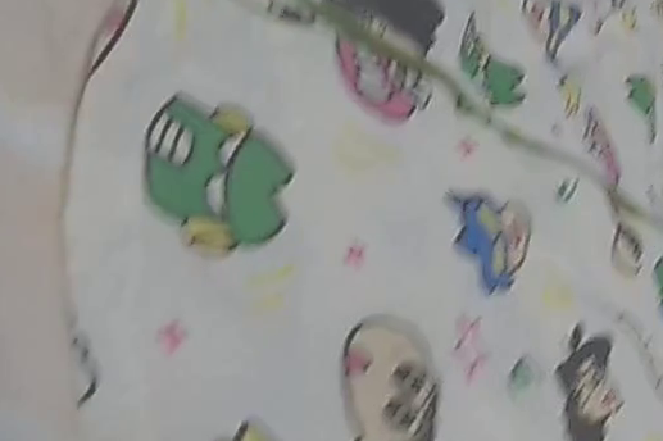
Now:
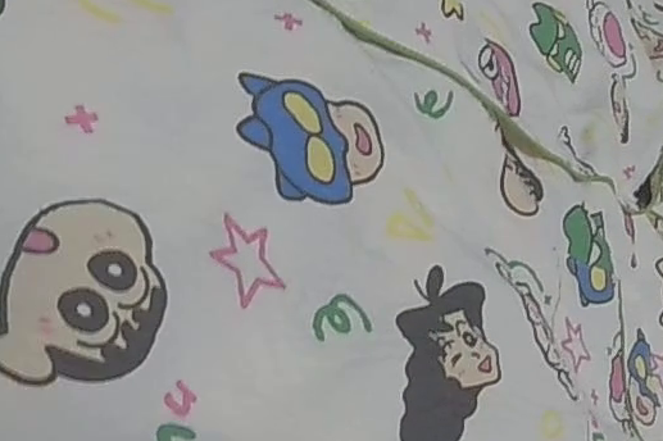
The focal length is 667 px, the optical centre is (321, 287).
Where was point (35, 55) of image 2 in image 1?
[318, 207]
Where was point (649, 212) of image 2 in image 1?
out of view
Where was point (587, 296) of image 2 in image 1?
out of view
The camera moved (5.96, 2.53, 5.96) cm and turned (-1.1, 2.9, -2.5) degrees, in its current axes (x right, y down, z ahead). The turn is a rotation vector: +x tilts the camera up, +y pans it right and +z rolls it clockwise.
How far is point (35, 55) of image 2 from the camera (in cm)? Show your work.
Match in image 1: (318, 207)
Lens distortion: too large to triangulate
Depth: about 14.3 cm
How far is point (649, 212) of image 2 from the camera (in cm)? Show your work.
Match in image 1: out of view, so can't triangulate
Depth: about 37.4 cm
